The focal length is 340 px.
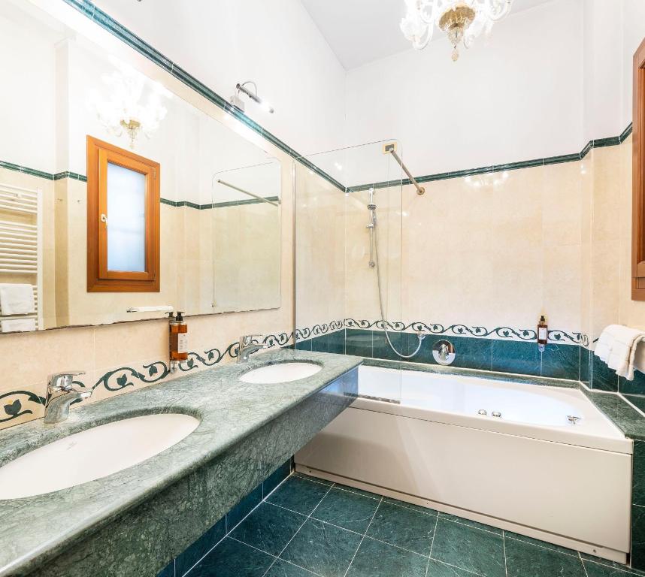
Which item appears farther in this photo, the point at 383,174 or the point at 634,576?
the point at 383,174

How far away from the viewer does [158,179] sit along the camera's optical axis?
131cm

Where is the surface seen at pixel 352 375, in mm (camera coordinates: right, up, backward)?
(158, -451, -1750)

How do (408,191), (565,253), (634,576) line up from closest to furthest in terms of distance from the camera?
1. (634,576)
2. (565,253)
3. (408,191)

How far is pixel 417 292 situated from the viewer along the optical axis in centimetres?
271

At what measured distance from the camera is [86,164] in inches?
42.3

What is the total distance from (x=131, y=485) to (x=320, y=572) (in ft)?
3.99

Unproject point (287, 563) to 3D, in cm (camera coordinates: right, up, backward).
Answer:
(-15, -121, -148)

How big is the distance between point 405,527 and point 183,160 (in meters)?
2.02

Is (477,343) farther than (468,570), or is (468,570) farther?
(477,343)

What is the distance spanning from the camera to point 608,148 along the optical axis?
1.98m

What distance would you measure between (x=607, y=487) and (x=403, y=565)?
954mm

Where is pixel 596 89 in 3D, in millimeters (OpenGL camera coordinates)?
(1609, 1168, -1980)

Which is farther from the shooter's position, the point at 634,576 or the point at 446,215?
the point at 446,215

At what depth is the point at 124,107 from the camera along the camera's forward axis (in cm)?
119

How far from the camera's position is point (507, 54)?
241 centimetres

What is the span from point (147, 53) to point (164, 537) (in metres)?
1.56

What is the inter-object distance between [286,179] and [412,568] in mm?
2132

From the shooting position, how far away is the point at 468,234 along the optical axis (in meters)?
2.54

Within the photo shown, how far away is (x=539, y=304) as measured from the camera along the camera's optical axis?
2.34m

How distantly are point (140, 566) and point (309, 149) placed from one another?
7.73 feet

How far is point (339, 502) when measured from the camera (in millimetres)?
1881

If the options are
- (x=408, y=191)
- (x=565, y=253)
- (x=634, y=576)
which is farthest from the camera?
(x=408, y=191)
